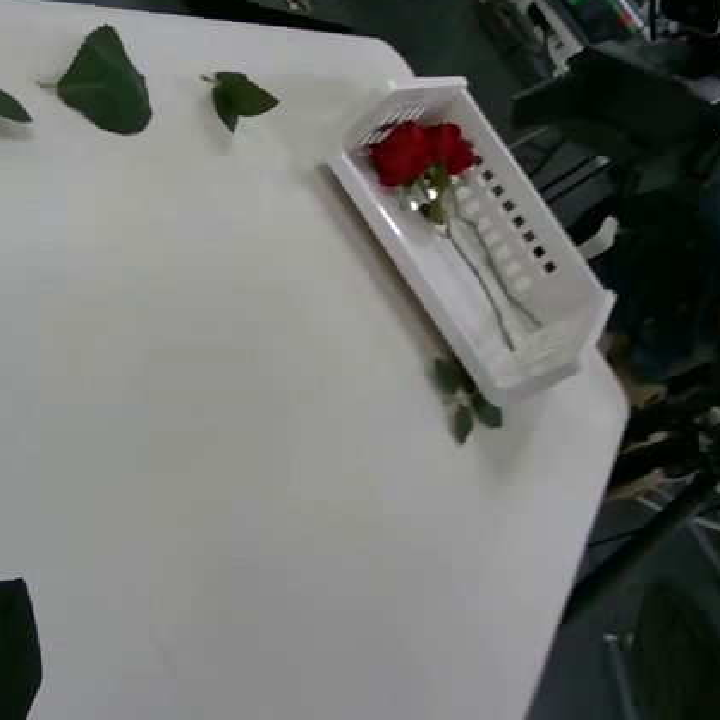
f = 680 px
Operator: Estimate the deep-red cloth rose at 402,153's real width, not how big it looks in the image.
Robot: 74 mm
